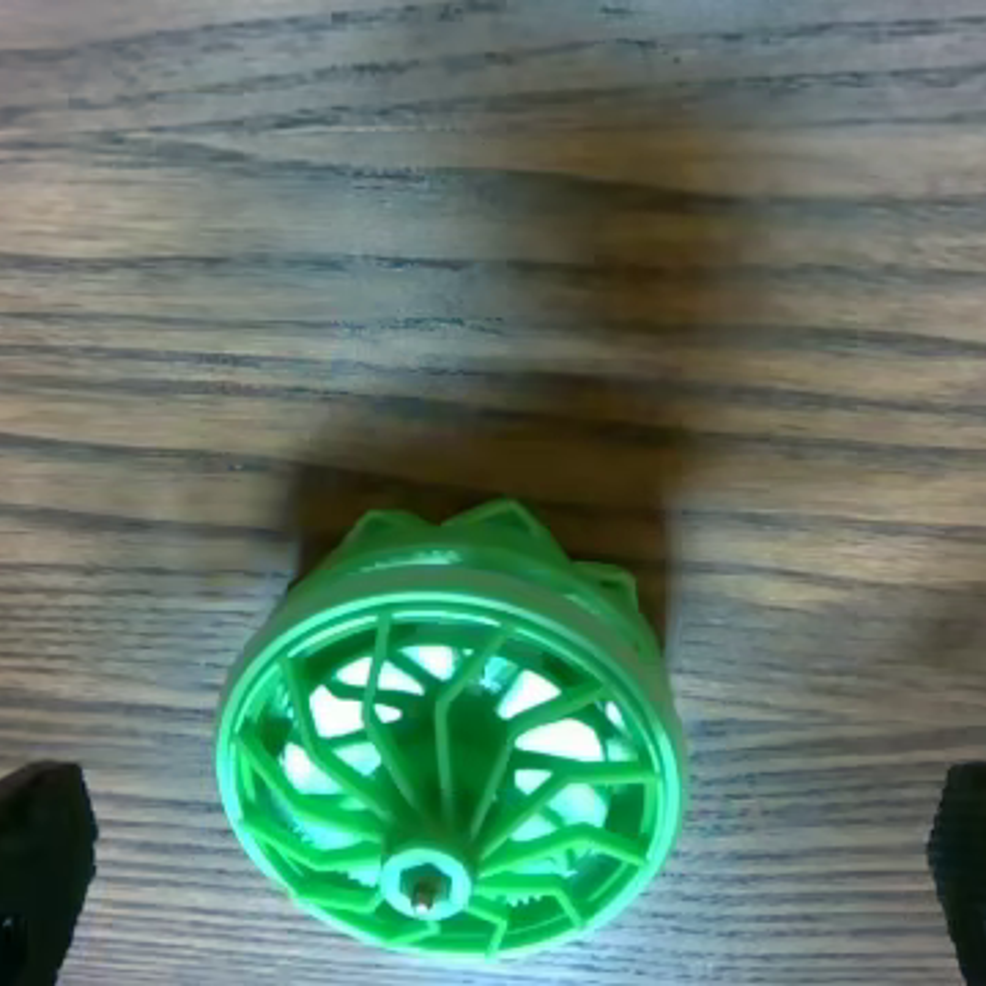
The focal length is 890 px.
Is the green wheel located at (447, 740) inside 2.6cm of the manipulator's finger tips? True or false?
true
